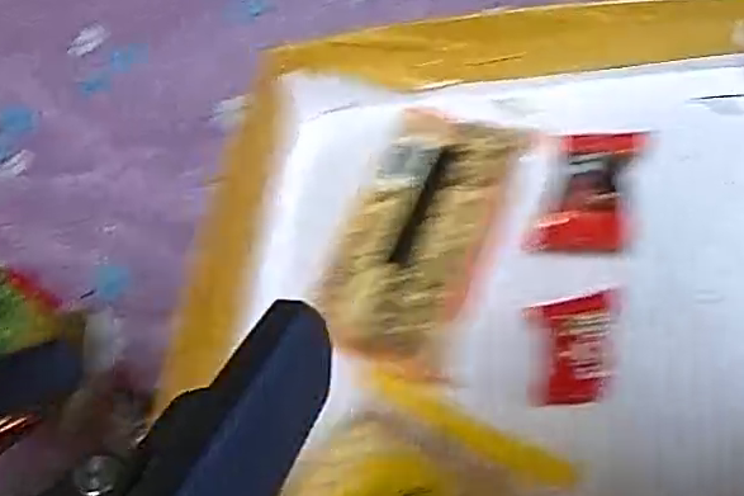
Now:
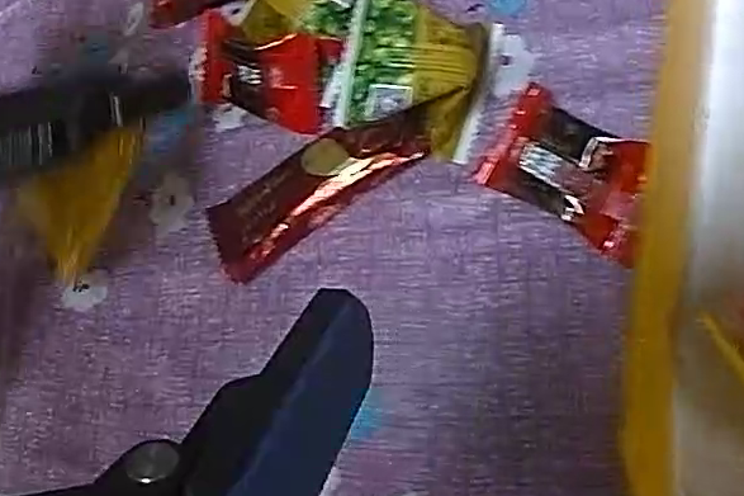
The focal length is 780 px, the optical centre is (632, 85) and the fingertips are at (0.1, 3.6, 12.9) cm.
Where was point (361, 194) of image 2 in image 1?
[0, 449]
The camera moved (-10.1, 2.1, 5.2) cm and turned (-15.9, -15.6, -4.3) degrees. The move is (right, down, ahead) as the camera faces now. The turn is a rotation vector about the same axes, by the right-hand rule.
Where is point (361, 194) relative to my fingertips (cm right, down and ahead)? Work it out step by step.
Same point in image 1: (0, 449)
Lens distortion: too large to triangulate
Depth ≈ 25.5 cm
Right of the camera ≈ -9.3 cm
Down from the camera ≈ 3.7 cm
From the fingertips = (right, down, depth) − fingertips = (-9.3, 3.7, 25.5) − (0.1, 3.6, 12.9) = (-9.4, 0.1, 12.6) cm
Between the fingers? no
